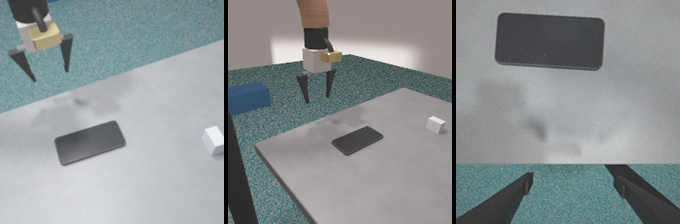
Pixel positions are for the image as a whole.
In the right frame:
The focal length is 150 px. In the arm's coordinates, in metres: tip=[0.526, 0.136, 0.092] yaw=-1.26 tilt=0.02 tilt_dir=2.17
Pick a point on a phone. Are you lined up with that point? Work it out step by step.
Phone: at (550, 41)
Spot straight below the gripper: (570, 155)
Offset right in the image ≈ -0.034 m
Offset up in the image ≈ 0.154 m
Image right, in the arm's axes = (cos(yaw), sin(yaw)) = (cos(-1.26), sin(-1.26)) = (0.306, -0.952)
Image up, in the arm's axes = (-sin(yaw), cos(yaw)) = (0.952, 0.306)
Move = offset right * image right + offset up * image up = -0.034 * (0.306, -0.952) + 0.154 * (0.952, 0.306) = (0.136, 0.079) m
New position = tip + move = (0.526, 0.136) + (0.136, 0.079) = (0.662, 0.215) m
Distance to move = sqrt(0.136^2 + 0.079^2) = 0.157 m
Lined up (within 0.02 m)? 0.157 >= 0.02, so no
